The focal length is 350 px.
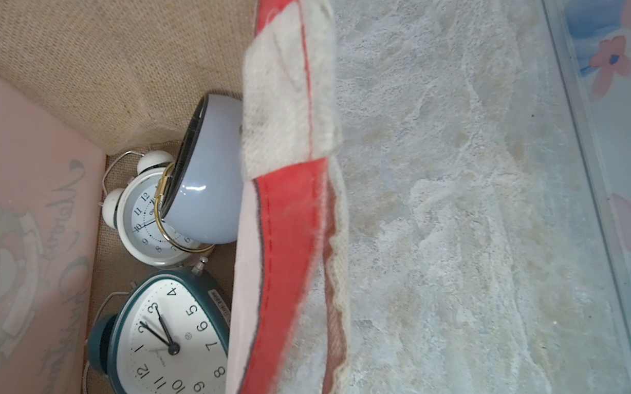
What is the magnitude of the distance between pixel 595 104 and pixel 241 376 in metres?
0.446

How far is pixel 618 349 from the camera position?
342 millimetres

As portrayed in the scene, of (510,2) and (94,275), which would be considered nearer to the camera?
(94,275)

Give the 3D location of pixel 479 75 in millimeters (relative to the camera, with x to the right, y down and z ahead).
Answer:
(152, -107, 384)

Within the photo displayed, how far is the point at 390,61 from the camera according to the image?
0.379 meters

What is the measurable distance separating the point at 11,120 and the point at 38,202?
5.7 cm

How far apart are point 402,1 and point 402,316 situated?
0.971 feet

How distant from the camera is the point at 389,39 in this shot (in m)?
0.385

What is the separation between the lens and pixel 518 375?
32.6 cm

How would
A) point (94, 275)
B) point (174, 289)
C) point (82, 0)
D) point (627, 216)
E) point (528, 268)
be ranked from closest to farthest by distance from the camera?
point (82, 0) < point (174, 289) < point (94, 275) < point (528, 268) < point (627, 216)

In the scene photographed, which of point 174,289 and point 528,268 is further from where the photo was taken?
point 528,268

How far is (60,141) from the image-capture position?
0.245 meters

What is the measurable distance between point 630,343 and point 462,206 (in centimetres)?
17.3

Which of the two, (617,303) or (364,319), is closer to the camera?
(364,319)

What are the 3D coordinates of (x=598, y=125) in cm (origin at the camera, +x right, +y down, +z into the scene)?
(26.4, -6.1, 40.2)

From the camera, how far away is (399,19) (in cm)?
39.1

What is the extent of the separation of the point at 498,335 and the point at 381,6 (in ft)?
1.035

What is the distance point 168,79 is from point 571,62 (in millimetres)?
404

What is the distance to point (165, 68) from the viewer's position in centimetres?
19.9

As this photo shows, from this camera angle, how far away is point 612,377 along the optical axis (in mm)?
336

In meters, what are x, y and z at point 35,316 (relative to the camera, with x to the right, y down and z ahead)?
(-0.210, 0.083, 0.218)

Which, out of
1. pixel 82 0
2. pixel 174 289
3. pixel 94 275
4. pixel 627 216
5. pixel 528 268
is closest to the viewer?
pixel 82 0

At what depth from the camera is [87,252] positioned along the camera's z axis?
0.914 ft
